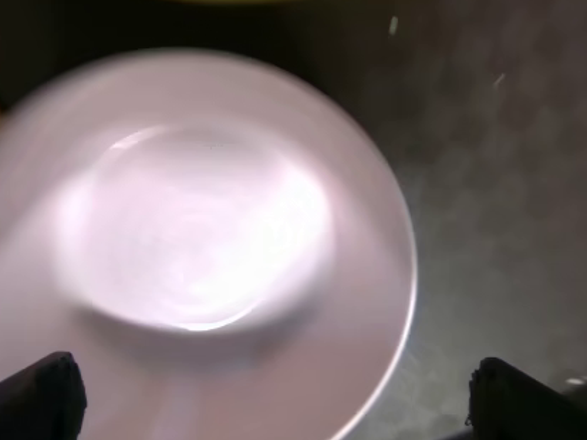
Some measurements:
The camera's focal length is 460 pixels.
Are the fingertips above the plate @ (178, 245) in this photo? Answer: No.
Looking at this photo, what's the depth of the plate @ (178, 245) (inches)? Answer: 6.2 inches.
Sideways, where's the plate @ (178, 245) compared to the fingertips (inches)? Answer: Left 1.3 inches.
